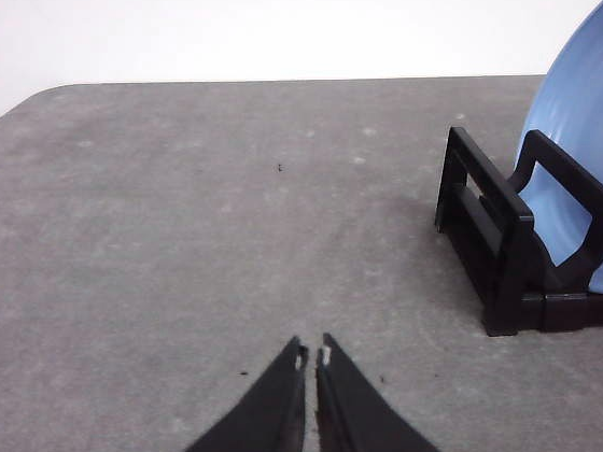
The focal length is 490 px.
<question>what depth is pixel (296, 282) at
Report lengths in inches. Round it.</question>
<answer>Its depth is about 13 inches.</answer>
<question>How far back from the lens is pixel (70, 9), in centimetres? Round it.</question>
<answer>Maybe 66 centimetres.</answer>
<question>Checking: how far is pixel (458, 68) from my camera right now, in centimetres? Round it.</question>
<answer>The depth is 68 centimetres.</answer>
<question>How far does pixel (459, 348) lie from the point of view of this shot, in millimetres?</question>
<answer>I'd estimate 271 millimetres.</answer>
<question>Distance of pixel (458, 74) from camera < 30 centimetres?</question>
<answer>no</answer>
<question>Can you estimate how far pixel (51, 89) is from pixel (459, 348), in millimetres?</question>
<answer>It's about 679 millimetres.</answer>
